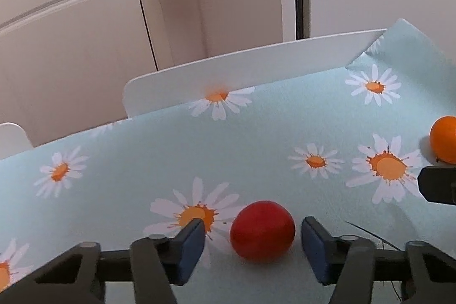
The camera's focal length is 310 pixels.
Question: If you scatter-plot the objects' pixel coordinates on matplotlib's default y-up axes without inverting them, which of the orange at x=452, y=139 or the small red fruit at x=263, y=231 is plotted lower? Answer in JSON.
Answer: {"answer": "the orange"}

Question: Answer true or false: the orange at x=452, y=139 is to the right of the small red fruit at x=263, y=231. Answer in JSON.
Answer: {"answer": "true"}

Question: If objects were handed over in order from the top of the image to the bottom, which of the orange at x=452, y=139 or the small red fruit at x=263, y=231 would be handed over first? Answer in JSON.
Answer: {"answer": "the orange"}

Question: Compared with the orange at x=452, y=139, which side edge of the frame is the small red fruit at x=263, y=231 closer to, right or left? Answer in JSON.
Answer: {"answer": "left"}

